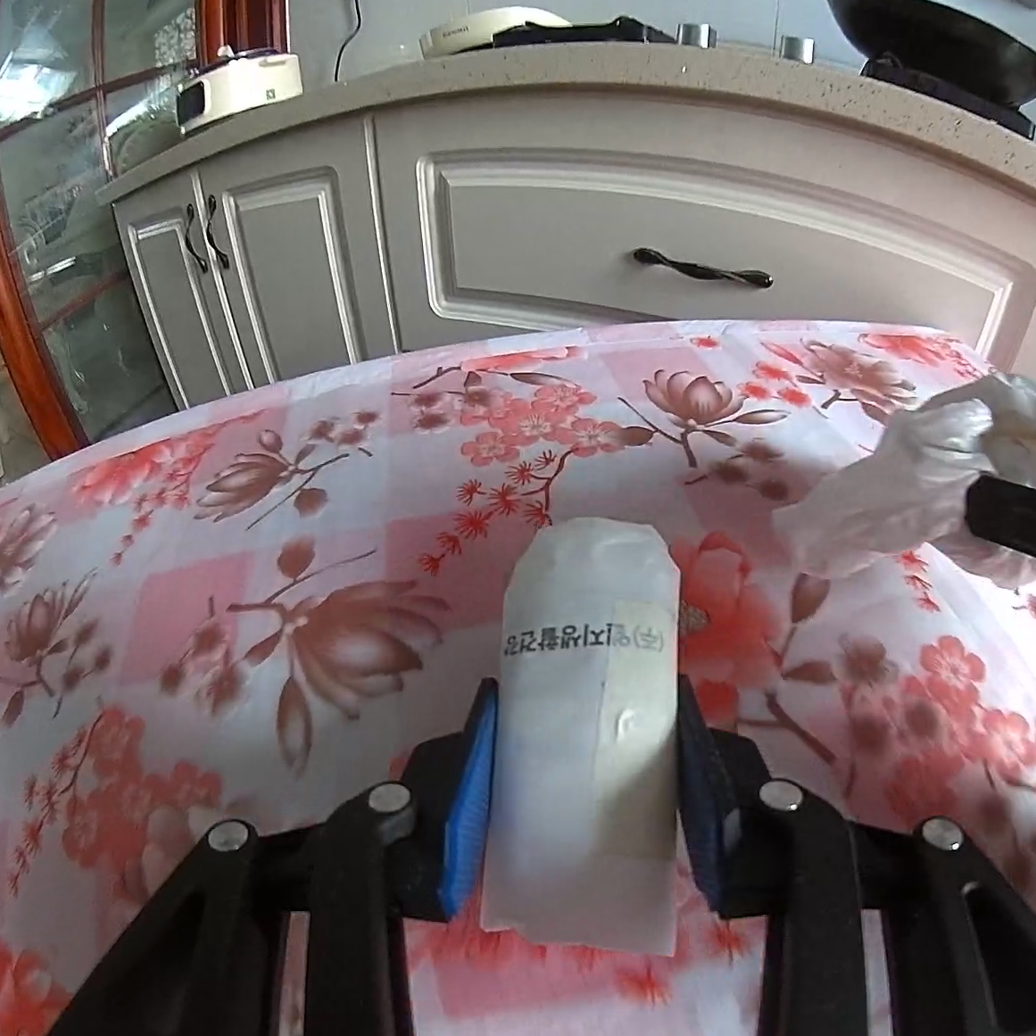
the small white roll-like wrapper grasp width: 0.034 m
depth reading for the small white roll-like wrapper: 0.088 m
